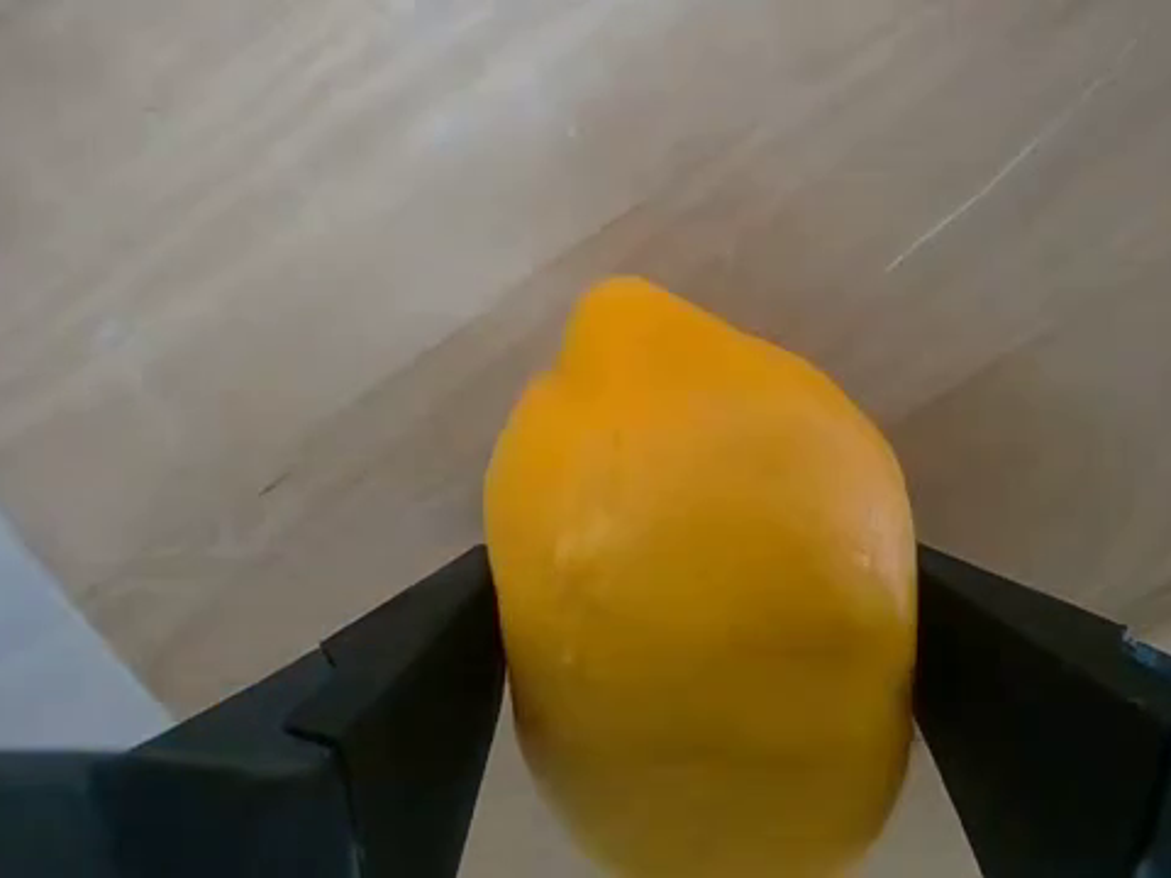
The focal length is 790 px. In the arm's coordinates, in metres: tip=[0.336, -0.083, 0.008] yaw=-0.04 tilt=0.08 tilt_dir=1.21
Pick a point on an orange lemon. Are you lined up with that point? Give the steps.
Orange lemon: pixel (701, 537)
Spot straight below the gripper: (689, 584)
Offset right in the image ≈ -0.002 m
Offset up in the image ≈ 0.017 m
Image right, in the arm's axes = (cos(yaw), sin(yaw)) = (cos(-0.04), sin(-0.04)) = (0.999, -0.040)
Image up, in the arm's axes = (-sin(yaw), cos(yaw)) = (0.040, 0.999)
Move = offset right · image right + offset up · image up = -0.002 · (0.999, -0.040) + 0.017 · (0.040, 0.999) = (-0.001, 0.017) m
Target = tip + move = (0.336, -0.083) + (-0.001, 0.017) = (0.335, -0.066) m
Length of the move = √((-0.001)² + 0.017²) = 0.017 m
Lined up (within 0.02 m)? 0.017 < 0.02, so yes
